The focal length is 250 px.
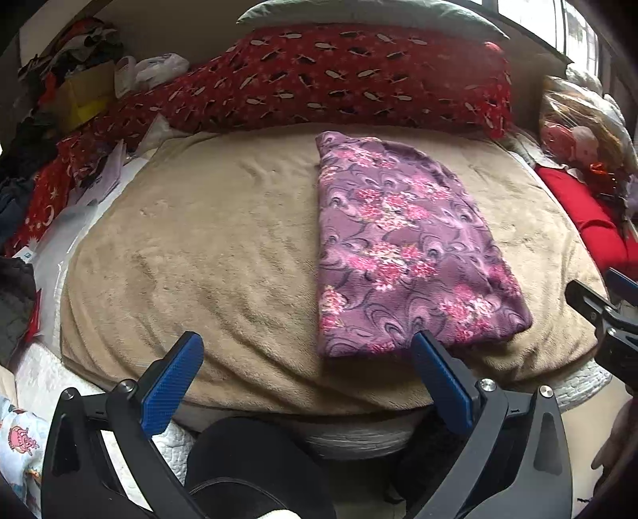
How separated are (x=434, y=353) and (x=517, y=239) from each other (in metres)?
0.29

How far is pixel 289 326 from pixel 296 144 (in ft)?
1.21

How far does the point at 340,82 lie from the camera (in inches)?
19.05

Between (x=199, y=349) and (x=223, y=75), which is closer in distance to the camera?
(x=199, y=349)

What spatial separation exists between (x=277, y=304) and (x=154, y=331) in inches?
5.20

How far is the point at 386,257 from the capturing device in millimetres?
199

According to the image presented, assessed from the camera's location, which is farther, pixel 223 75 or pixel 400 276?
pixel 223 75

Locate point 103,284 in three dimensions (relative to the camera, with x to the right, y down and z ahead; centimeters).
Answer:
(-27.9, 3.0, 23.4)

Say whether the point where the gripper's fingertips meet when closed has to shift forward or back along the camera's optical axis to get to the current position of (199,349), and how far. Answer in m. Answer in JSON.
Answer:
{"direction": "back", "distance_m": 0.029}

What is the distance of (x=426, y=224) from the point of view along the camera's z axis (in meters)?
0.21

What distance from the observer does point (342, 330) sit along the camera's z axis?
0.550ft

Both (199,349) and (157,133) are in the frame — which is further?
(157,133)

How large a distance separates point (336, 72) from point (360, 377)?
62.1 cm

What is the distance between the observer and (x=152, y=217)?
307 millimetres

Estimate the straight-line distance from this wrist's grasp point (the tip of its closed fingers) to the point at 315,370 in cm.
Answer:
7.3

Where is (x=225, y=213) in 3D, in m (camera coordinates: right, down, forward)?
(-0.118, -0.064, 0.306)

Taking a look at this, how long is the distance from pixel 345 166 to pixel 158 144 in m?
0.55

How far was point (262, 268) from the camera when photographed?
24.3cm

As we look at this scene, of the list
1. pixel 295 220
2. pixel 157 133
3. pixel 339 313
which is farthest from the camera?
pixel 157 133

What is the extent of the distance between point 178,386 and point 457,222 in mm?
271

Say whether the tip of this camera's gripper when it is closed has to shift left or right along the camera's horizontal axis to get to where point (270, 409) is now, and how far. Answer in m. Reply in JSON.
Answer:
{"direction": "left", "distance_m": 0.036}

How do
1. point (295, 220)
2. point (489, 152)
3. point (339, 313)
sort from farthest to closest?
1. point (489, 152)
2. point (295, 220)
3. point (339, 313)

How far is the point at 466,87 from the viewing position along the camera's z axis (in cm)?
43.3

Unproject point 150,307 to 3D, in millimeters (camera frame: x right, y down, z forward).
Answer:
(-175, 48, 216)

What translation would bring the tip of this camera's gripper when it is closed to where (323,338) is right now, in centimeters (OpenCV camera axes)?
(0.7, 1.9, 3.6)

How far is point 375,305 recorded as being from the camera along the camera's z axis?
17.9 cm

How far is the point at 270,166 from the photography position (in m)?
0.38
